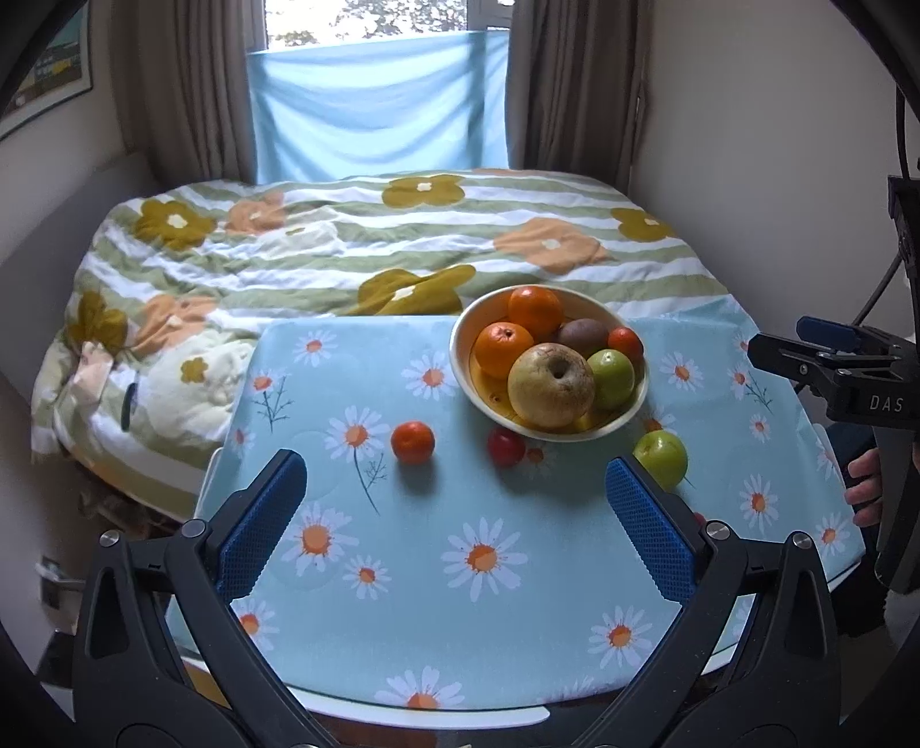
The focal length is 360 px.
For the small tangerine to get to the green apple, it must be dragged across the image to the right.
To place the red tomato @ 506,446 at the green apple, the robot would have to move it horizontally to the right in the image.
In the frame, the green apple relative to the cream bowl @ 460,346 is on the right.
